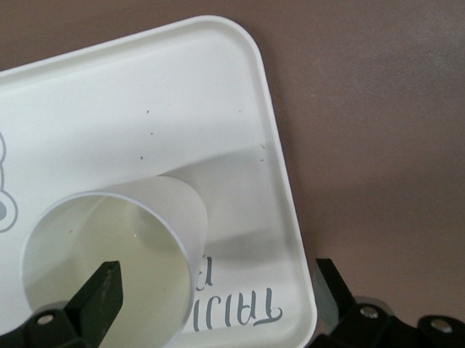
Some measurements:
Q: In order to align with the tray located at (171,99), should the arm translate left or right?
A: left
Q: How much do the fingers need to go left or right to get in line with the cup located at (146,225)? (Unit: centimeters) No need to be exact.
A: 5cm left
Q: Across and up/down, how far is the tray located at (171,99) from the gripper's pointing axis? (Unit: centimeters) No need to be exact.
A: 3cm left, then 8cm up
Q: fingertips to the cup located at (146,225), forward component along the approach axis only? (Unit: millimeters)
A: ~54mm
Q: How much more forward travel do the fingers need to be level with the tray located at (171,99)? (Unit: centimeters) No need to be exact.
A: ~5cm
